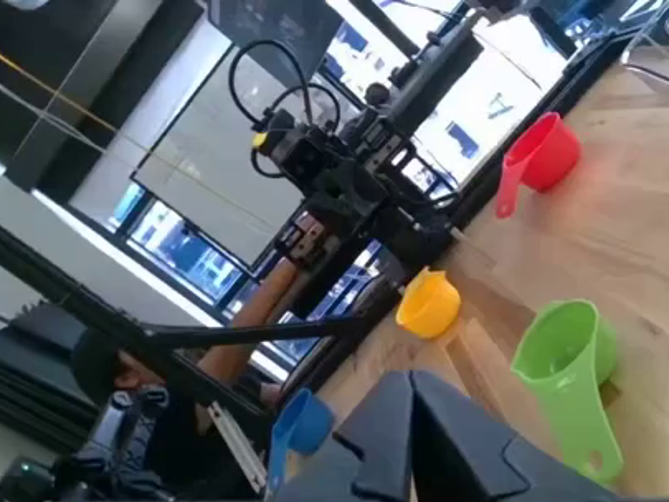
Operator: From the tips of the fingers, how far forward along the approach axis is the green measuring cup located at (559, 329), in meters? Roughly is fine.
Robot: 0.25 m
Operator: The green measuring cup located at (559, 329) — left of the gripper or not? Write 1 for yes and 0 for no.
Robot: 0
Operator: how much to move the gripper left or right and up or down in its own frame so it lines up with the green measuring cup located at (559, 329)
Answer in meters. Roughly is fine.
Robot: right: 0.12 m / down: 0.09 m
